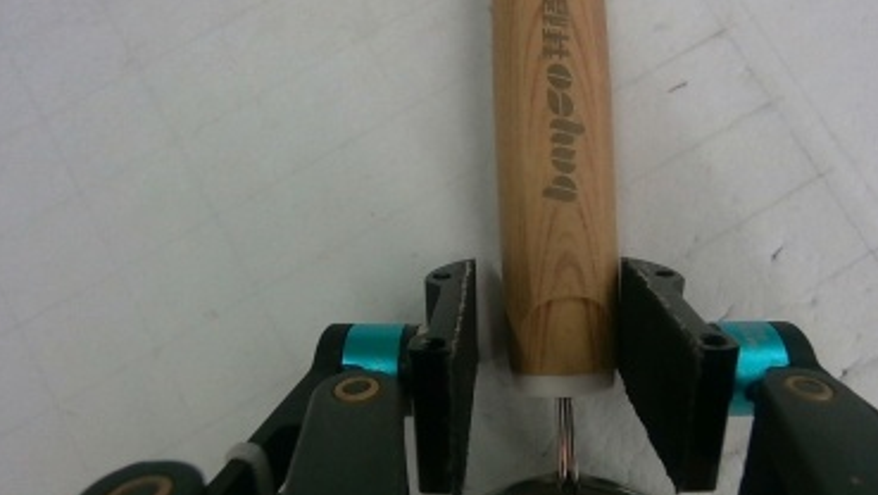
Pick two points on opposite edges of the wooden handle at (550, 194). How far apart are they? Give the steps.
Actual size ~ 2.0 cm
Edges: (501, 197), (615, 192)
Apparent size = sqrt((615 - 501)**2 + (197 - 192)**2) = 114 px
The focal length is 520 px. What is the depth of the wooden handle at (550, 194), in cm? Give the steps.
Distance from the camera = focal length * actual size / apparent size = 520 * 2.0 / 114 = 9.1 cm
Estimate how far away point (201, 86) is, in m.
0.12
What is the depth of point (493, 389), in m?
0.11
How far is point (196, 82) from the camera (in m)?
0.12
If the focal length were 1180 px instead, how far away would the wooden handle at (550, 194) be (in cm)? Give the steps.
Distance from the camera = focal length * actual size / apparent size = 1180 * 2.0 / 114 = 20.7 cm
